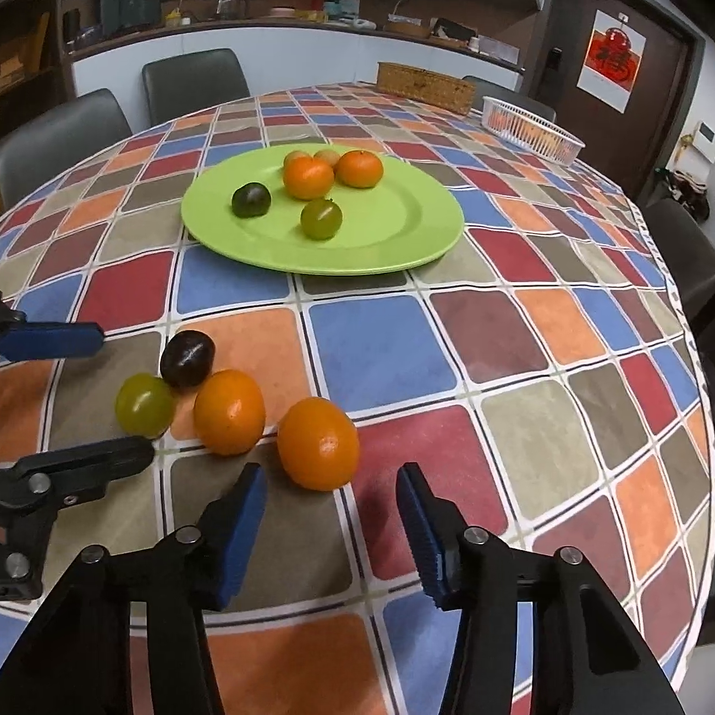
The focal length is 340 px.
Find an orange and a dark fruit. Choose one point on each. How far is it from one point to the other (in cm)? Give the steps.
Orange: pixel (318, 443), depth ≈ 12.1 cm
Dark fruit: pixel (187, 358), depth ≈ 13.9 cm
Offset across the image ≈ 6.6 cm
Depth offset = 13.9 - 12.1 = 1.8 cm
Distance = √(offset across the image² + depth offset²) = √(6.6² + 1.8²) = 6.8 cm
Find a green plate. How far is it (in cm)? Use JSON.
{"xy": [397, 224], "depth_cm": 23.9}
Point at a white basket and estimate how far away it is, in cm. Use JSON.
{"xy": [517, 125], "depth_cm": 48.8}
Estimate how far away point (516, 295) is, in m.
0.219
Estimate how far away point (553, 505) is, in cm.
13.8
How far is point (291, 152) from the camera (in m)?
0.261
